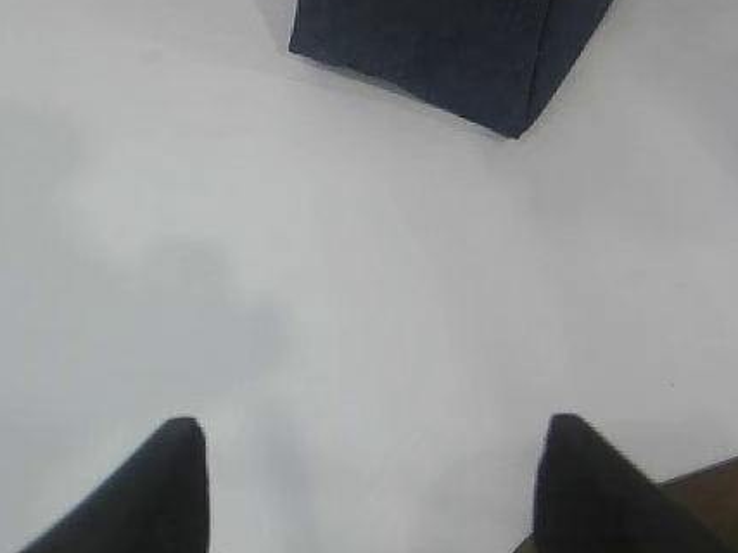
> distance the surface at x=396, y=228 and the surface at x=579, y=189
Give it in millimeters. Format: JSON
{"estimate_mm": 69}
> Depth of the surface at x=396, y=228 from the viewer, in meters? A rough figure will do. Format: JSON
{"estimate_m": 0.30}
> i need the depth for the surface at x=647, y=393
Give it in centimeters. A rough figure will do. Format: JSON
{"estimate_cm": 28}
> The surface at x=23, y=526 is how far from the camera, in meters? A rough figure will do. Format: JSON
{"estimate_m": 0.25}
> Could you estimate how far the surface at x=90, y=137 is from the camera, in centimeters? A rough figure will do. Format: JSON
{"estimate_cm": 31}
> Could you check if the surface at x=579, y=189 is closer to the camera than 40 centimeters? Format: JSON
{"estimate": true}
